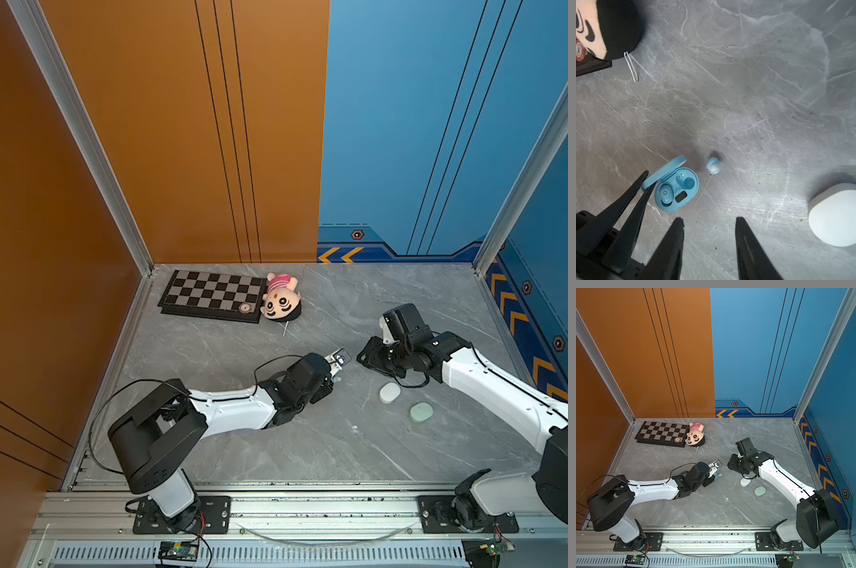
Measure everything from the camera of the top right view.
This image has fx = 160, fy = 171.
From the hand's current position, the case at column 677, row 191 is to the left.
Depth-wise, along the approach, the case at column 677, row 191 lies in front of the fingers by 8.8 cm.
